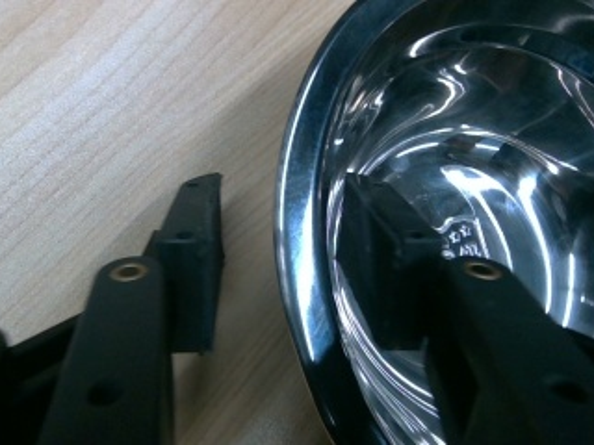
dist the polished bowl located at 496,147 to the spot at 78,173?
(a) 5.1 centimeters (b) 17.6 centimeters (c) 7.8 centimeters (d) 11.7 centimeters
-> (d) 11.7 centimeters
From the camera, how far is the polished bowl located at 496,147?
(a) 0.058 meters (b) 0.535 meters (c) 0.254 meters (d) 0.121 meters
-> (d) 0.121 meters
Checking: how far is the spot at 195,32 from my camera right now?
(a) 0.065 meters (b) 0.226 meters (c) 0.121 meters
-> (c) 0.121 meters
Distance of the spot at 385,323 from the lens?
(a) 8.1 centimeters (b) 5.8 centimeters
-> (a) 8.1 centimeters
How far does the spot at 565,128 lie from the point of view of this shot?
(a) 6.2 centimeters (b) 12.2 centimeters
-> (b) 12.2 centimeters
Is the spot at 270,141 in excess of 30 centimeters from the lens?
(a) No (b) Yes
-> (a) No
